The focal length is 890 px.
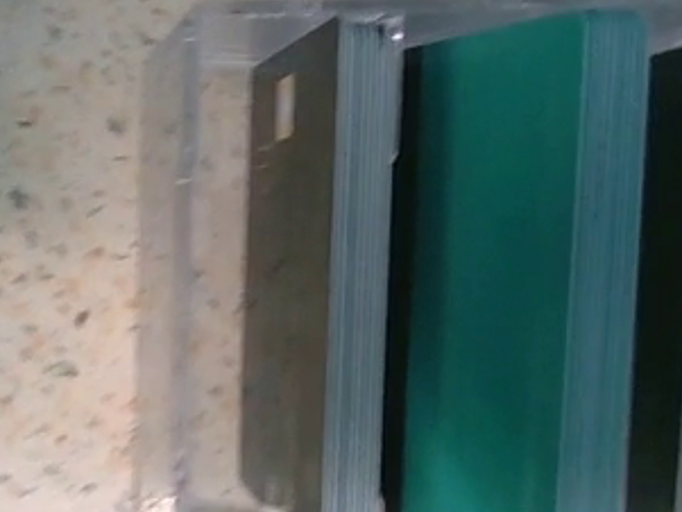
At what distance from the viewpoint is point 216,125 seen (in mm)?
190

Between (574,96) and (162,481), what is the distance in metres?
0.122

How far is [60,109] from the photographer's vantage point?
0.624 ft

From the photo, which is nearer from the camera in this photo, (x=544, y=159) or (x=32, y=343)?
(x=544, y=159)

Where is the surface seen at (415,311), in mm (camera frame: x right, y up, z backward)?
(12, -9, -150)

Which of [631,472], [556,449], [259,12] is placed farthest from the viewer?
[259,12]

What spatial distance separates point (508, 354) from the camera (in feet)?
0.433

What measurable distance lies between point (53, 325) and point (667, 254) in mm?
126

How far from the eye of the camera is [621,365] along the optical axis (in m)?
0.124

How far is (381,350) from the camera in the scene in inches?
5.27

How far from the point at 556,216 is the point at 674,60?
0.040 meters

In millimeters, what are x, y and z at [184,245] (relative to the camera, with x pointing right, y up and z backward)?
(-34, 2, -190)

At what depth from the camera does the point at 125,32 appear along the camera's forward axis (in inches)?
7.46

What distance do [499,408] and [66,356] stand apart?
10.2 centimetres

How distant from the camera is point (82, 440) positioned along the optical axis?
192 mm

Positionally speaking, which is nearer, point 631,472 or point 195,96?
point 631,472

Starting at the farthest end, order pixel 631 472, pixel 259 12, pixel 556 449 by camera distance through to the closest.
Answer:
pixel 259 12, pixel 631 472, pixel 556 449

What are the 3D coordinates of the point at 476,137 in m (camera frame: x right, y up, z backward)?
(0.021, 0.018, -0.138)

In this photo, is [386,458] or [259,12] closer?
[386,458]

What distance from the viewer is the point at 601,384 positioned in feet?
0.407

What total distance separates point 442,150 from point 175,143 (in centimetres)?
6.9

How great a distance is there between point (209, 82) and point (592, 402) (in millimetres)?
107

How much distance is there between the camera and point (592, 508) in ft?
0.411
